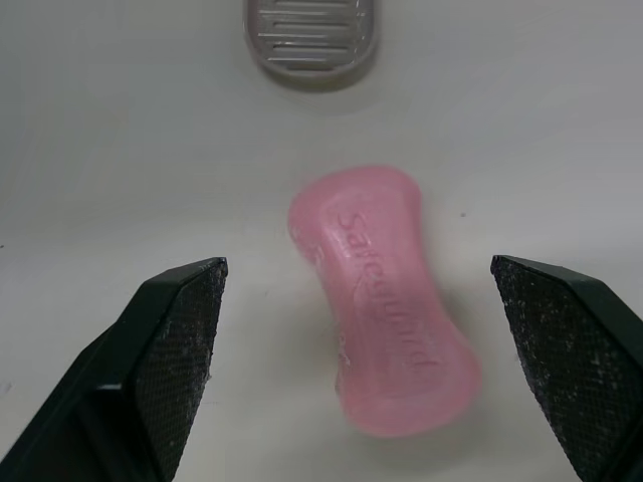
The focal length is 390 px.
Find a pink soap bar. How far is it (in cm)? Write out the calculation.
Position in the image: (409, 372)
Edges: (339, 173), (425, 430)
Size in pixels = sqrt((425 - 339)^2 + (430 - 173)^2) = 271 px
Real size ≈ 8.2 cm
Distance = focal length * real size / size in pixels = 390 * 8.2 / 271 = 11.8 cm
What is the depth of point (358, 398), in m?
0.11
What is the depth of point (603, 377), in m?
0.06
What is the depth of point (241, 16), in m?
0.16
